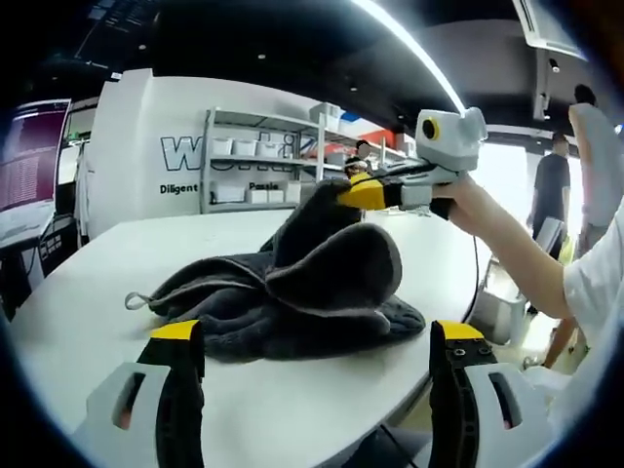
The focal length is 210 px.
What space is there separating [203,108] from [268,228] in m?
2.623

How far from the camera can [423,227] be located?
2.985 ft

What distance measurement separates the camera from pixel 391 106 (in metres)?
3.489

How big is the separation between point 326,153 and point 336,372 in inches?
142.80

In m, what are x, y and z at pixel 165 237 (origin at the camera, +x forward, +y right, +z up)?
(0.526, -0.473, -0.011)

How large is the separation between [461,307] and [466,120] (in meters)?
0.246

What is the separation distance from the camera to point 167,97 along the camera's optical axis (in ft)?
5.799

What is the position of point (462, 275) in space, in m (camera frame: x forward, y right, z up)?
(0.345, 0.306, -0.087)

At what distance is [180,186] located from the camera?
7.395ft

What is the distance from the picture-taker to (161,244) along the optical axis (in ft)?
1.489

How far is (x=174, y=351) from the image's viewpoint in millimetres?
63

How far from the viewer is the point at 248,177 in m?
2.835

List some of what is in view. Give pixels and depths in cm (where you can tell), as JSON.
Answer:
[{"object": "shelving", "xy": [258, 161]}, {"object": "white round table", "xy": [292, 390], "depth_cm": 12.3}, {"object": "dark grey towel", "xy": [292, 292]}]

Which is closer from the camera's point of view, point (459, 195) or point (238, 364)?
point (238, 364)

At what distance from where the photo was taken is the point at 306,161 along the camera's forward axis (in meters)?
2.668

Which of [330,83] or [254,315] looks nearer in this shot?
[254,315]

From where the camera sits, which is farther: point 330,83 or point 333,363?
point 330,83

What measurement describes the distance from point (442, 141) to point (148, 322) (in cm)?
38.2
